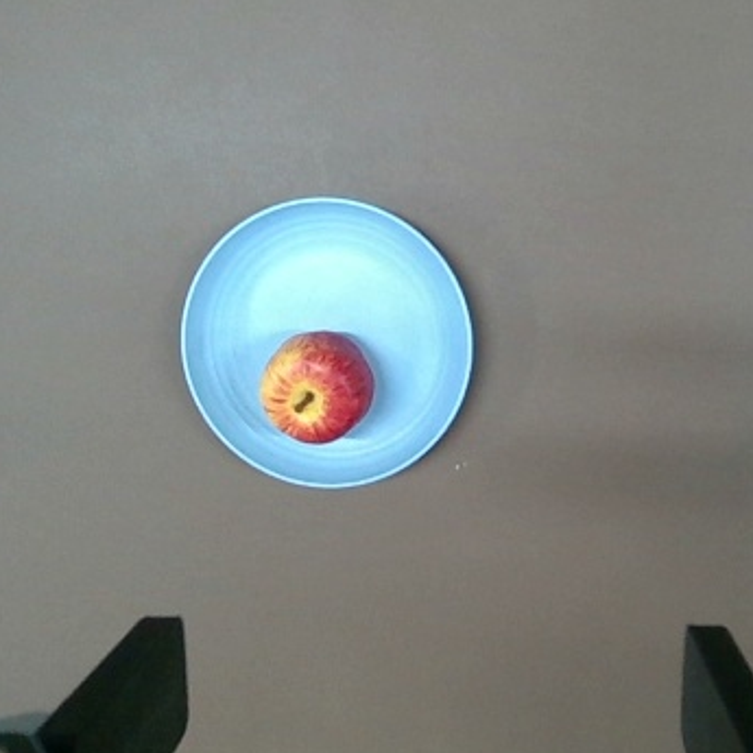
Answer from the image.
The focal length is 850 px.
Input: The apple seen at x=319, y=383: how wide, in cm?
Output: 7.3 centimetres
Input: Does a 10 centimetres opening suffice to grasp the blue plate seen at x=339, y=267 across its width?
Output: no
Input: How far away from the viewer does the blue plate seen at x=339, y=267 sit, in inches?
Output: 23.0 inches
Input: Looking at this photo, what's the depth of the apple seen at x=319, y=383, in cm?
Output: 53.6 centimetres
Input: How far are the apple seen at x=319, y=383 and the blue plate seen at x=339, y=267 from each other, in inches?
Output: 3.6 inches
